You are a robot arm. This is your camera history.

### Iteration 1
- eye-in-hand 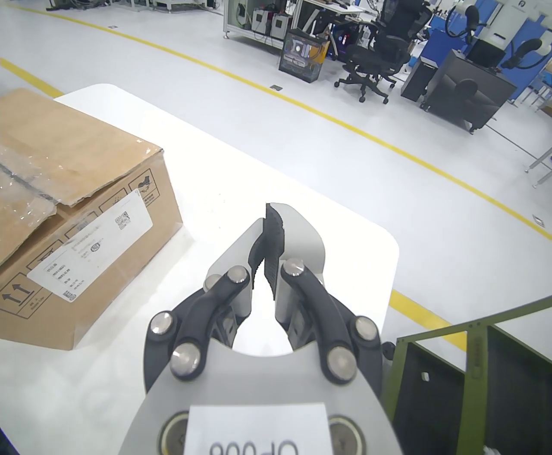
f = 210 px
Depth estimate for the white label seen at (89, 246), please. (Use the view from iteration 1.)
About 8.6 inches.
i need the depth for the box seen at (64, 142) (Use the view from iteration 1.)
About 9.2 inches.

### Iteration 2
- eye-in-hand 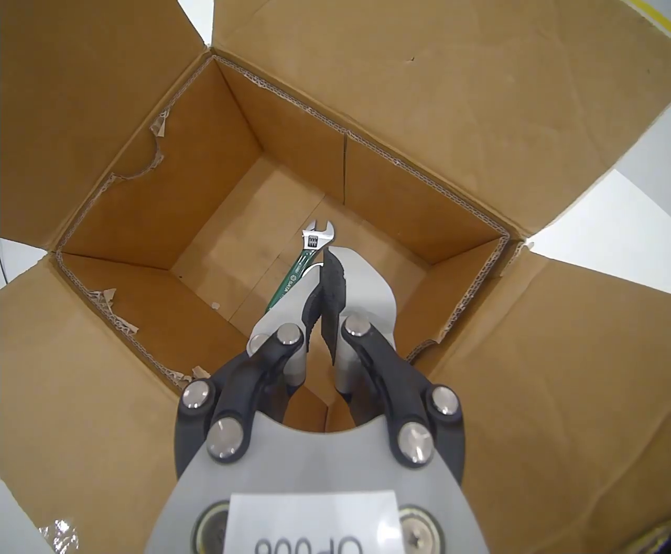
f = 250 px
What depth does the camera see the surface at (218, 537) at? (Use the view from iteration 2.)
About 1.8 inches.

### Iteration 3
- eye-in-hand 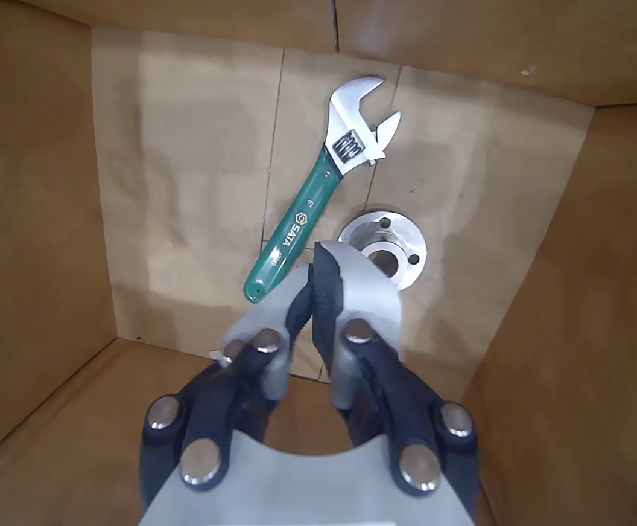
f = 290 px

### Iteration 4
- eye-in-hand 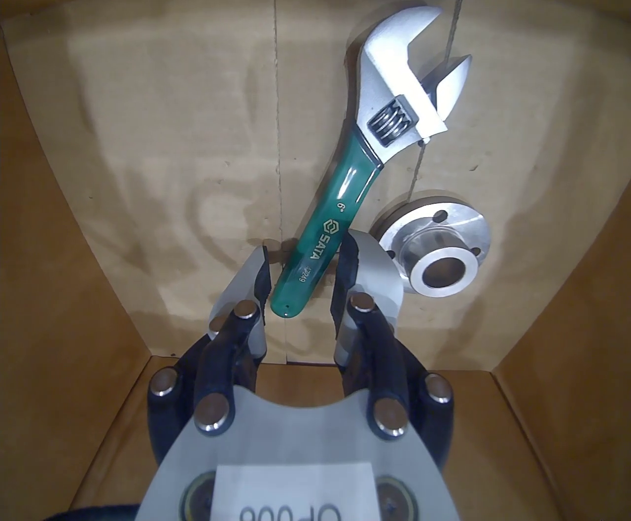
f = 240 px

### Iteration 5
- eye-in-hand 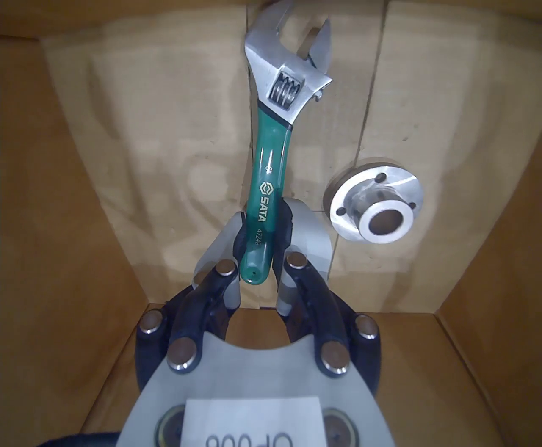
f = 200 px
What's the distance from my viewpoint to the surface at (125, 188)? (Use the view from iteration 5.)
About 5.6 inches.

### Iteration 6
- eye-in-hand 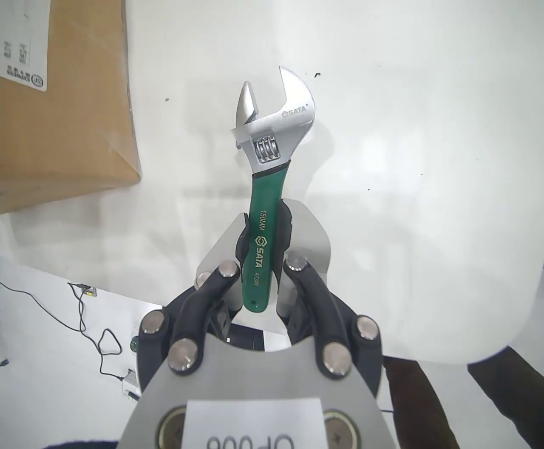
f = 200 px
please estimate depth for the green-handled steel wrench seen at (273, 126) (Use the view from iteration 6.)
About 4.2 inches.
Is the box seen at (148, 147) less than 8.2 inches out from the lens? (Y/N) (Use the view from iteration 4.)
Y.
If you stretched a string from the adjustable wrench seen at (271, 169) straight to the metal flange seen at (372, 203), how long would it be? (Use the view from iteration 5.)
About 2.5 inches.
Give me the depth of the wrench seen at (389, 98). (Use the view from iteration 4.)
About 3.3 inches.
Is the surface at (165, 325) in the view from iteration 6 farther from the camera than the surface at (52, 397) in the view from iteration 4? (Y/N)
N.
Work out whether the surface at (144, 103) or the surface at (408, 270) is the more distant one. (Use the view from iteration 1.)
The surface at (408, 270).
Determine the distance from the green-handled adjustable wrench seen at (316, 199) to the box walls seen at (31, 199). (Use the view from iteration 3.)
About 6.0 inches.
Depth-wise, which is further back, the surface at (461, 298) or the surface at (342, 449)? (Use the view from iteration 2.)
The surface at (461, 298).
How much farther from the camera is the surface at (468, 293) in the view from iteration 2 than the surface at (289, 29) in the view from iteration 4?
3.5 inches.
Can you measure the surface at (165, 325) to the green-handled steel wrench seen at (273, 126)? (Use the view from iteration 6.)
About 4.0 inches.
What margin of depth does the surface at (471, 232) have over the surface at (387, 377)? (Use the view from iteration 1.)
About 23.5 inches.
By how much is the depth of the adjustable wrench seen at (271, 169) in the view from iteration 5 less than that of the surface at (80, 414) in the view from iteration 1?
4.2 inches.
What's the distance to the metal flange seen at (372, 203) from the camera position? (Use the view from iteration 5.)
About 4.5 inches.
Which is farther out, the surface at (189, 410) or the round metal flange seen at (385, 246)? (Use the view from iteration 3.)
The round metal flange seen at (385, 246).
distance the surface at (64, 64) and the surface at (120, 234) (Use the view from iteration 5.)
About 4.6 inches.
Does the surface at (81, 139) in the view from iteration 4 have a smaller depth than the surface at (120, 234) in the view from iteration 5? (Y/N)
Y.
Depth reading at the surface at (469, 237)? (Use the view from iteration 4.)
About 4.4 inches.
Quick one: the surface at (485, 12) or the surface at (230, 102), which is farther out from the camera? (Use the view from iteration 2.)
The surface at (230, 102).
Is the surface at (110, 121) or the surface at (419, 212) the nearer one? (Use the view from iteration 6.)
The surface at (419, 212).
